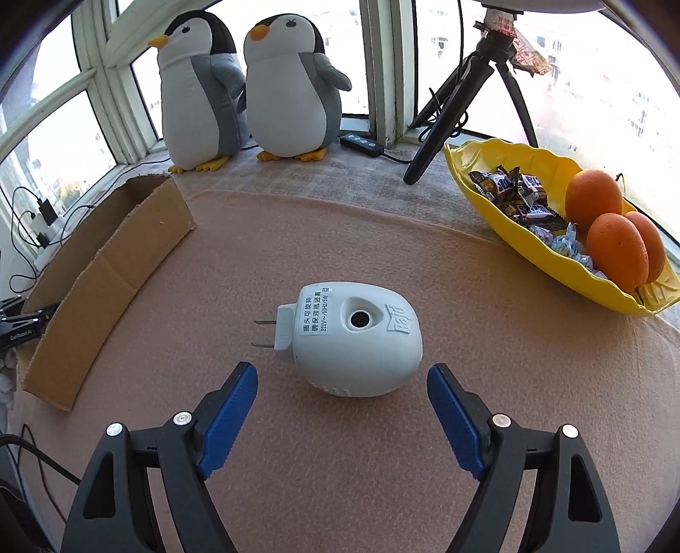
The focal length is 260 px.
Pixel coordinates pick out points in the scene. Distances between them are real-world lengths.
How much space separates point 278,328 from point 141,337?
151 millimetres

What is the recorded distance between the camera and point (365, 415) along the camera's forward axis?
0.132 m

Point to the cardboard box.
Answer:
(102, 272)

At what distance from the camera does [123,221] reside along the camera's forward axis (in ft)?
0.530

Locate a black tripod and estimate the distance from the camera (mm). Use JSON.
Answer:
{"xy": [450, 114], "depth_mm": 191}

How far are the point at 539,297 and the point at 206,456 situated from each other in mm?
220

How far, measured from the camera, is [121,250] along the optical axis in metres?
0.168

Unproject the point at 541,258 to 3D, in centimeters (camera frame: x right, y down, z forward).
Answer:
(13.1, -2.5, 13.5)

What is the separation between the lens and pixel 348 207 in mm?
233

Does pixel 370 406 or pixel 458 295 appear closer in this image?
pixel 370 406

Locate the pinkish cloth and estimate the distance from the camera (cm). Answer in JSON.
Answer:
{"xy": [383, 460], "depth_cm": 11.6}

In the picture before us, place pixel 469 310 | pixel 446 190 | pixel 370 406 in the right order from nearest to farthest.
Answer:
pixel 370 406, pixel 469 310, pixel 446 190

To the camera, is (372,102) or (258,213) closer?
(258,213)

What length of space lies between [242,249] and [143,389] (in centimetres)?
14.5

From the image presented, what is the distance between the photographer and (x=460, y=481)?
0.102m

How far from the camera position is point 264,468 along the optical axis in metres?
0.117

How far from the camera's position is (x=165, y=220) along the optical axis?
20.7 centimetres

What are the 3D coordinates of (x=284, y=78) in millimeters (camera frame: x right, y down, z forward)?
(-66, -249, 220)

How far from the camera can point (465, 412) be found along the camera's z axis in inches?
2.95

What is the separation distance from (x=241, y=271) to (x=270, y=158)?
214 mm
